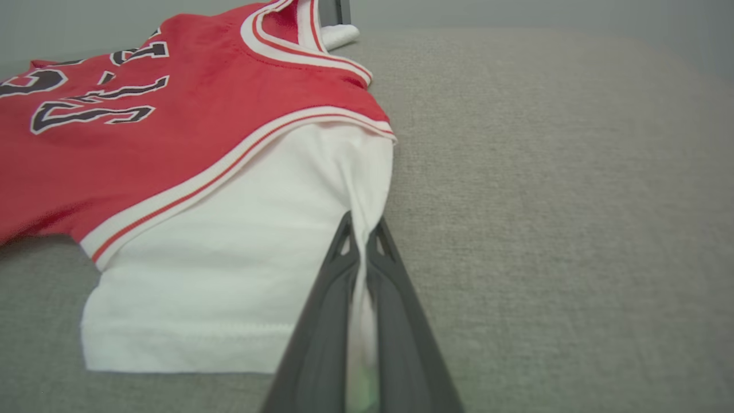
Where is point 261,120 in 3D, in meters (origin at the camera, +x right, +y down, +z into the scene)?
(-0.057, -0.046, 0.154)

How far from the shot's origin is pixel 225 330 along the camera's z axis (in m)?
0.100

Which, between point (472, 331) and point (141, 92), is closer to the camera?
point (472, 331)

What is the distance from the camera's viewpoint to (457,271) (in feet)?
0.369

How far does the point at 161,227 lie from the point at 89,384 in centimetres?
6.2

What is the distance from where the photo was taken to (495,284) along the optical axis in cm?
10.8

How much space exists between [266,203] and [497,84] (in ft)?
0.600

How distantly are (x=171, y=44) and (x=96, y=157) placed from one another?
118mm

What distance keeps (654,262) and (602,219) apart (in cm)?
2.5

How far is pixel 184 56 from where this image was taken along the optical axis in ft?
0.654

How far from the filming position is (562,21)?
1.690 ft

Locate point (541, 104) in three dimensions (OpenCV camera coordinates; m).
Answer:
(0.118, -0.066, 0.185)

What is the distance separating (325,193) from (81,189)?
0.119 meters

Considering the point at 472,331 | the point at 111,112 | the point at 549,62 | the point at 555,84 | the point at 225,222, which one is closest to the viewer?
the point at 472,331

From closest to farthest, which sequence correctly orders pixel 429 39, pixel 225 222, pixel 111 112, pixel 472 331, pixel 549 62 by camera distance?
pixel 472 331 < pixel 225 222 < pixel 111 112 < pixel 549 62 < pixel 429 39

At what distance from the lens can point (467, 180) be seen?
0.142 meters

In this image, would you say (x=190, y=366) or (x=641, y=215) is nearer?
(x=190, y=366)

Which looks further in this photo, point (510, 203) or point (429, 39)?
point (429, 39)

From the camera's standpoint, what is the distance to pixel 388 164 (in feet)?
0.428

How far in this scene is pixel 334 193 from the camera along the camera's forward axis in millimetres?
123

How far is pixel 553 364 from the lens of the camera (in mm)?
90

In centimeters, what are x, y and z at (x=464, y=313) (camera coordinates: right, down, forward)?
(3.7, 4.0, 10.2)
